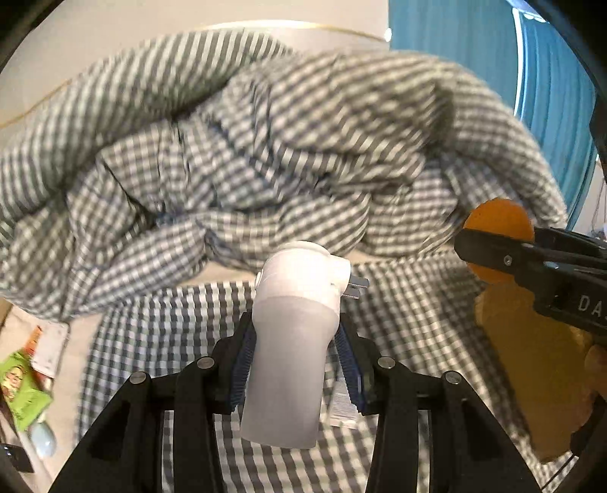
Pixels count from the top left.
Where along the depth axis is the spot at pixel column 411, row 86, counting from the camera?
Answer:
0.196 m
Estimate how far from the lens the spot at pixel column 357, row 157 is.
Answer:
0.283 m
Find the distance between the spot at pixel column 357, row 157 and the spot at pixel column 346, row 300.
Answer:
0.198 m
